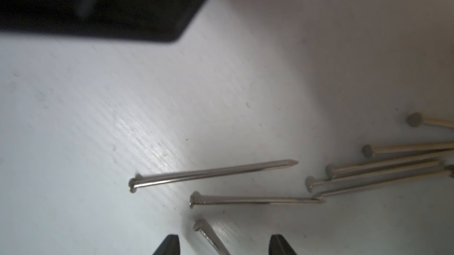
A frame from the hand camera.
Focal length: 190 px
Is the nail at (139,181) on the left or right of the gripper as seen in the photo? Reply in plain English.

To line up with the nail at (139,181), the gripper must shift left.

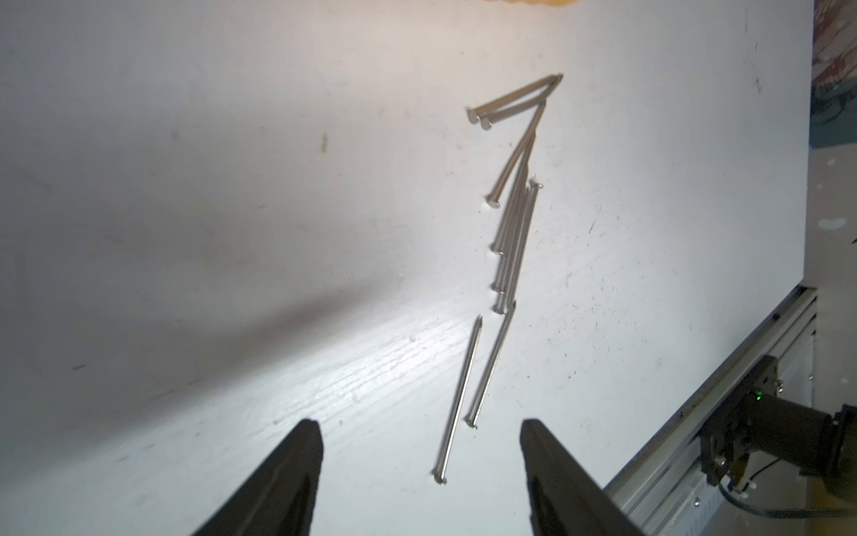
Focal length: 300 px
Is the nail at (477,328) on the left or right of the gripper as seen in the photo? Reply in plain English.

To line up with the nail at (477,328), the gripper must shift right.

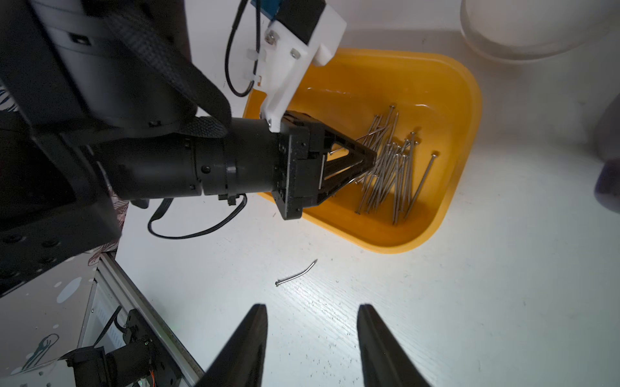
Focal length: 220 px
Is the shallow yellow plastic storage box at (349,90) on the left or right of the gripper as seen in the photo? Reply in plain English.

To line up with the shallow yellow plastic storage box, the gripper must shift right.

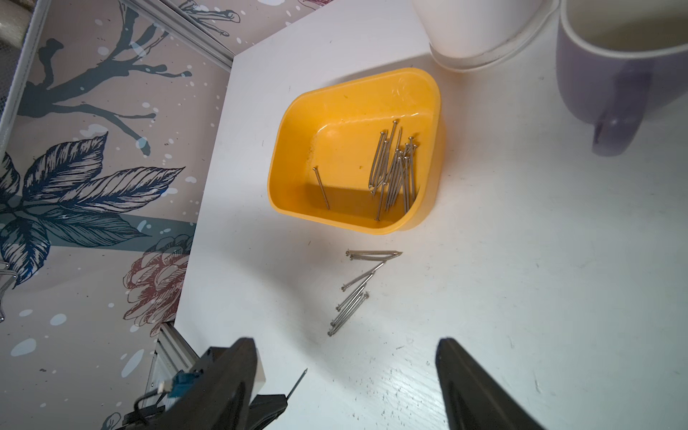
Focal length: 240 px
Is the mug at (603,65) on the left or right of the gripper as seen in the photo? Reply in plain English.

To line up with the mug at (603,65), the gripper must shift right.

